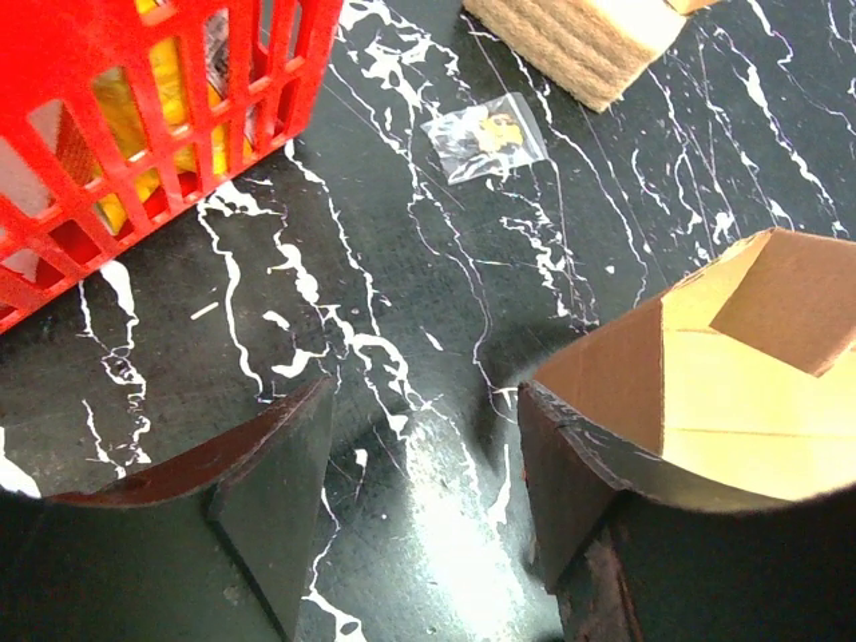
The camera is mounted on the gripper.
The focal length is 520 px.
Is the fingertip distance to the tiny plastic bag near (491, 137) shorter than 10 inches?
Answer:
yep
